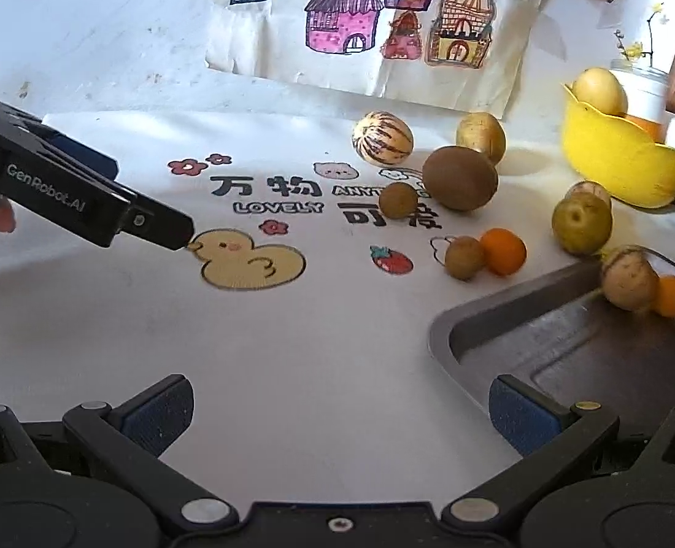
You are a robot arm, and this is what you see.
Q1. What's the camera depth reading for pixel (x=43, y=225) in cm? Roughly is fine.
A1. The estimated depth of pixel (x=43, y=225) from the camera is 25 cm.

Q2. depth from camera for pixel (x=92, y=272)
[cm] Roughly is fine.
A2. The camera is separated from pixel (x=92, y=272) by 23 cm.

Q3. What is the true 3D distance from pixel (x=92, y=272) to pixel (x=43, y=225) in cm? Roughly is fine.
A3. Measured point to point, pixel (x=92, y=272) and pixel (x=43, y=225) are 7 cm apart.

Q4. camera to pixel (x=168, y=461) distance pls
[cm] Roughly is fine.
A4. Pixel (x=168, y=461) appears at a camera distance of 16 cm.

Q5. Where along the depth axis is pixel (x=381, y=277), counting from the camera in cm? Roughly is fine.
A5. The depth of pixel (x=381, y=277) is 27 cm.

